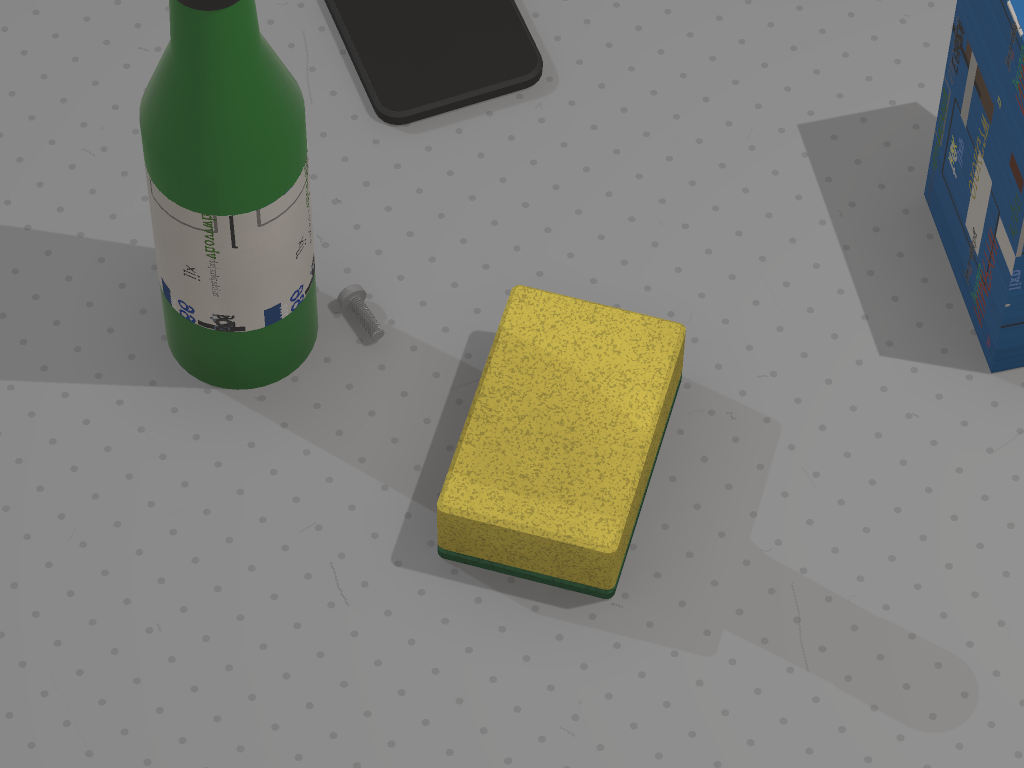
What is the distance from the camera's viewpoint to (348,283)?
147.0 centimetres

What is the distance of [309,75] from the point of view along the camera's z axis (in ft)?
5.01

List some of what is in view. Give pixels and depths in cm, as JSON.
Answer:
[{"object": "sponge", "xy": [561, 441], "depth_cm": 138.7}]

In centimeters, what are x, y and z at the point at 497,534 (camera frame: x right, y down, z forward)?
(-0.5, 5.6, 137.4)

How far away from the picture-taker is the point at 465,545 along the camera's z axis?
1387mm

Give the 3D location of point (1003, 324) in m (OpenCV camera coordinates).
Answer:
(0.188, -0.023, 1.420)

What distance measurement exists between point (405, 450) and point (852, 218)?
0.687ft

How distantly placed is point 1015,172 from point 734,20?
21.8 cm

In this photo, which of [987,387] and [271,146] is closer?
[271,146]

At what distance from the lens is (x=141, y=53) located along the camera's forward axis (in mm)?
1533

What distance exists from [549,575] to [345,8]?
284mm

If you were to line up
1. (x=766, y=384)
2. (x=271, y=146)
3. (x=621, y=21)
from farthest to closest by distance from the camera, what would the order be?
1. (x=621, y=21)
2. (x=766, y=384)
3. (x=271, y=146)

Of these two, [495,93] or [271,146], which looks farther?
[495,93]

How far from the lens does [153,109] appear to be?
4.353ft

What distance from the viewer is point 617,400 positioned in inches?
55.00

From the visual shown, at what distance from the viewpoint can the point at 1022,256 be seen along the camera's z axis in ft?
4.54

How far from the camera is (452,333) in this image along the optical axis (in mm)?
1457

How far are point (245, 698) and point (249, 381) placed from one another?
0.14 metres
